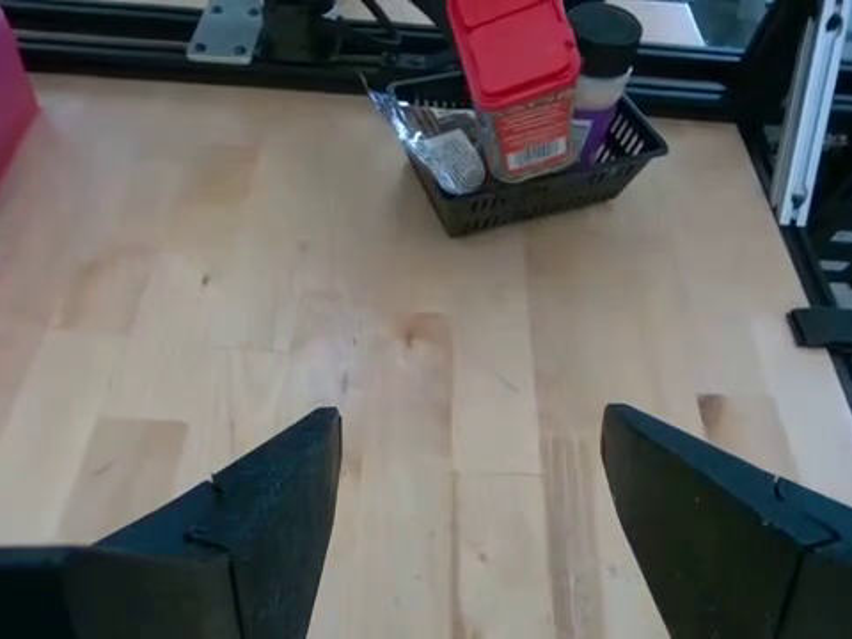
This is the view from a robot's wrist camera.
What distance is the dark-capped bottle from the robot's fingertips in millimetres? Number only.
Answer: 278
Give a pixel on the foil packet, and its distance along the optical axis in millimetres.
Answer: x=446, y=157, 347 millimeters
